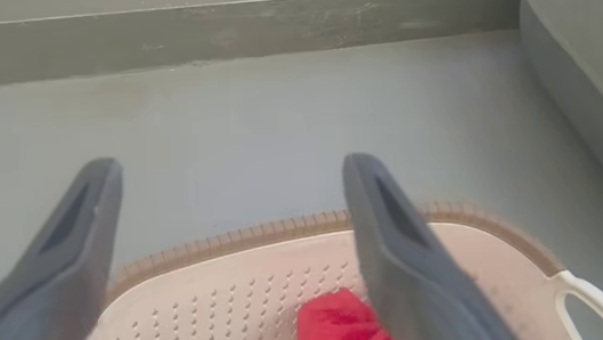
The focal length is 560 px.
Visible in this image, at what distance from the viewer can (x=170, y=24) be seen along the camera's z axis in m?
0.56

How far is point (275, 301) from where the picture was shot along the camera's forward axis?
38.8 centimetres

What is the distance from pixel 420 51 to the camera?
678 millimetres

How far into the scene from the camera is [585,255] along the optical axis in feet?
1.77

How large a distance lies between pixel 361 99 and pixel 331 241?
0.30 meters

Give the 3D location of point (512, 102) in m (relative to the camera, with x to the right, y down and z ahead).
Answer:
(0.238, -0.078, 0.647)

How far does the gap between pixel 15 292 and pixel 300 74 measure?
0.57 m

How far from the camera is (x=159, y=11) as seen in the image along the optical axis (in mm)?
536

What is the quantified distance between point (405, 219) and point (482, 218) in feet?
0.93

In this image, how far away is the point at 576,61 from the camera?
0.53m

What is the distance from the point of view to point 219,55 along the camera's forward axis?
1.998 ft

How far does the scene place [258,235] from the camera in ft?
1.06

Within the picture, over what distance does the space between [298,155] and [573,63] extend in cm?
27.0

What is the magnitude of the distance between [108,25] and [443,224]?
1.221ft

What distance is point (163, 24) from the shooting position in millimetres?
552

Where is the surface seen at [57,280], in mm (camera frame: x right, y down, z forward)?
(-33, 15, 74)

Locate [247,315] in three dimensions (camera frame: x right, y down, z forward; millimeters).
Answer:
(-36, 99, 384)

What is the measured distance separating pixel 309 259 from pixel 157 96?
0.30 meters
